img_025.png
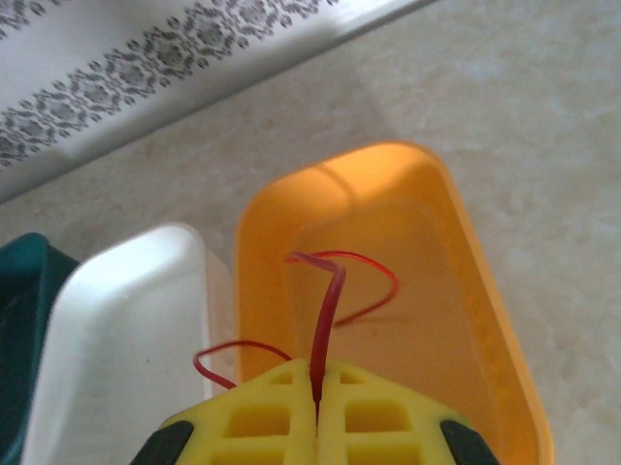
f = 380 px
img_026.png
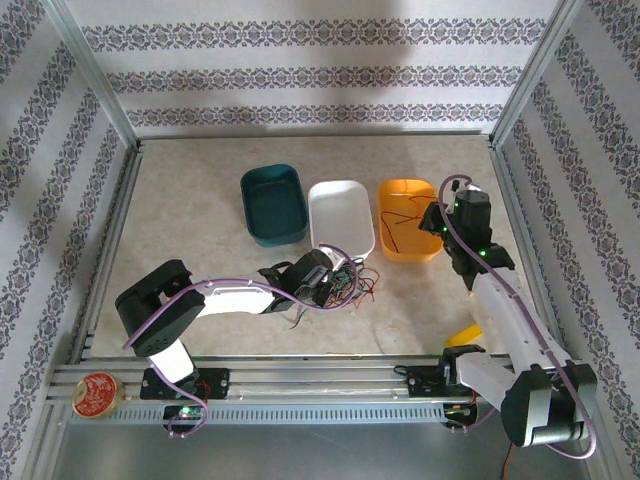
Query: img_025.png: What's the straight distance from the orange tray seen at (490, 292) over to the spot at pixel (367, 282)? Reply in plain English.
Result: Roughly 11.3 centimetres in a straight line.
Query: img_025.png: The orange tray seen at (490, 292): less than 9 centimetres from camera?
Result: no
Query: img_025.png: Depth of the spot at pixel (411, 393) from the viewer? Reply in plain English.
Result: The depth is 7.3 centimetres.
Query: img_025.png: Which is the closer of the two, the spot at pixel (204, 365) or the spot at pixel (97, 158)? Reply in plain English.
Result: The spot at pixel (204, 365), I think.
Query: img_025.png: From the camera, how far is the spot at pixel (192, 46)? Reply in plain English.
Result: I'd estimate 46.7 centimetres.
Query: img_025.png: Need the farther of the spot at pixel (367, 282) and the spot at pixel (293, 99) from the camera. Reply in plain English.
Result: The spot at pixel (293, 99), it's more distant.
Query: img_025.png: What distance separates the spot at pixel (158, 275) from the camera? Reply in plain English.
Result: 39.6 centimetres.
